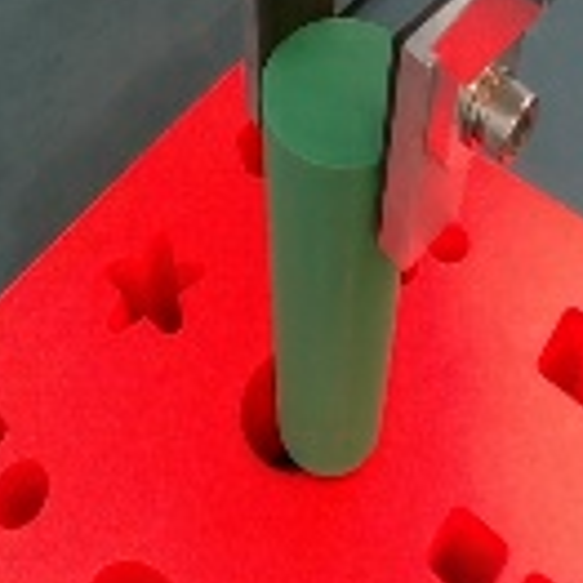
Along the viewing direction, how far away is point (x=24, y=202)? Use inches. Digits only.

12

Compute the depth of point (x=233, y=402) in camera coordinates. Use inches. Digits only.

9

Please tell me the depth of point (x=509, y=269) as seen from the camera. Use inches. Digits only.

10

Tell me how far into the scene point (x=282, y=318) sits, measured from the camera. Use inches. Digits only.

7

